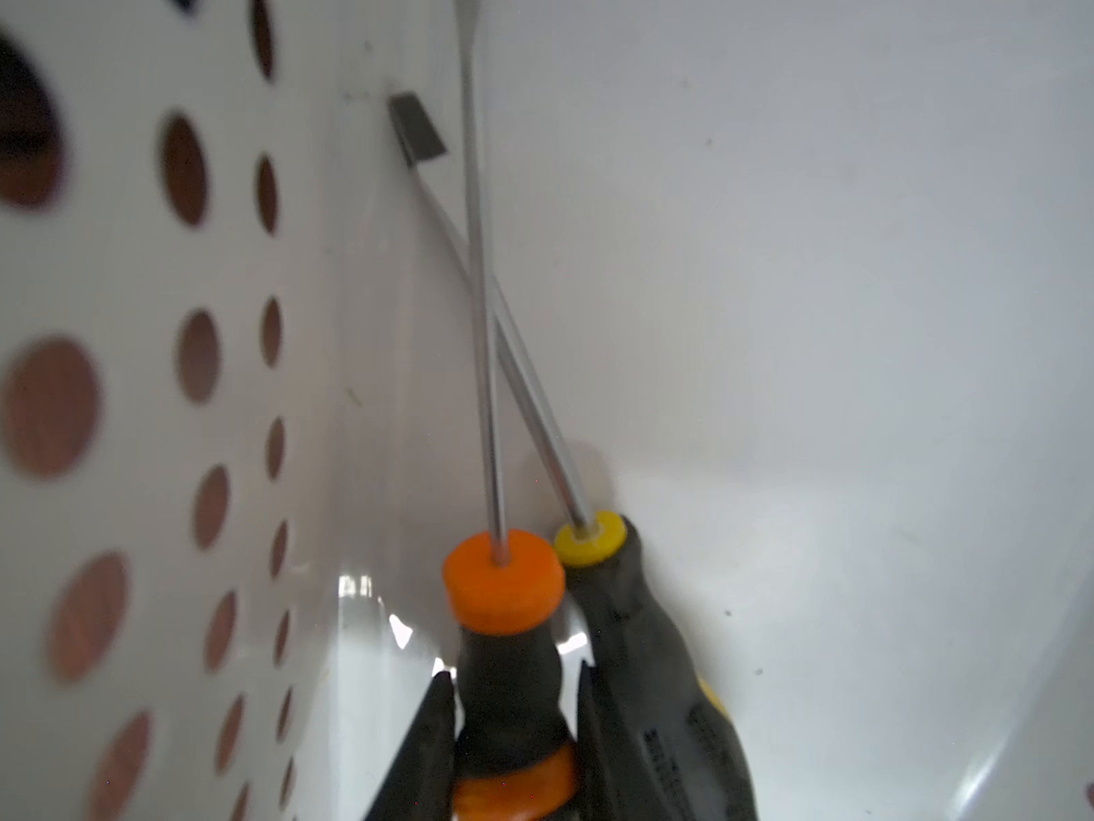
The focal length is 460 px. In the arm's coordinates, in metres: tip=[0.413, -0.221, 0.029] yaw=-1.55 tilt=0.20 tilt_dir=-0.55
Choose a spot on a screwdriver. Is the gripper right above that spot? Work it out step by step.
Screwdriver: pixel (513, 754)
Going straight down, the gripper lands at: (517, 685)
Error right in the picture ~ -0.003 m
Error up in the picture ~ 0.006 m (measured in the arm's xy plane; from this camera angle, the point appears below the landing spot)
Picture right, in the arm's axes = (cos(yaw), sin(yaw)) = (cos(-1.55), sin(-1.55)) = (0.021, -1.000)
Picture up, in the arm's axes = (-sin(yaw), cos(yaw)) = (1.000, 0.021)
Move = error right * picture right + error up * picture up = -0.003 * (0.021, -1.000) + 0.006 * (1.000, 0.021) = (0.006, 0.003) m
Target = tip + move = (0.413, -0.221) + (0.006, 0.003) = (0.419, -0.218) m
Distance to move = sqrt(0.006**2 + 0.003**2) = 0.007 m
Lined up (within 0.02 m)? 0.007 < 0.02, so yes
